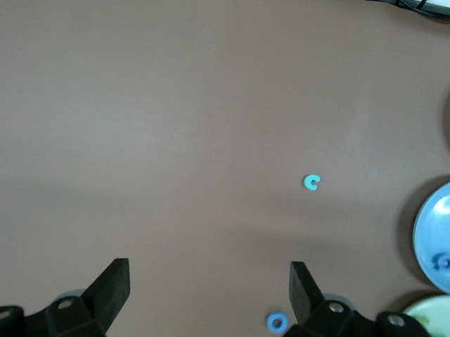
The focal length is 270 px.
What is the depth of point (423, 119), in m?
0.446
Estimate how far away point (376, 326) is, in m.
0.099
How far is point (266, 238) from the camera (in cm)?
45.0
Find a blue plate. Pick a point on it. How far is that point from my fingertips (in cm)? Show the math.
Where the fingertips would meet: pixel (210, 274), depth ≈ 16.4 cm
Blue plate: pixel (432, 226), depth ≈ 44.9 cm
Ahead = object depth - fingertip depth = 44.9 - 16.4 = 28.5 cm
Right of the fingertips ≈ 35.1 cm
Down from the fingertips ≈ 2.9 cm
Straight-line distance = sqrt(ahead^2 + right^2 + down^2) = sqrt(28.5^2 + 35.1^2 + 2.9^2) = 45.3 cm
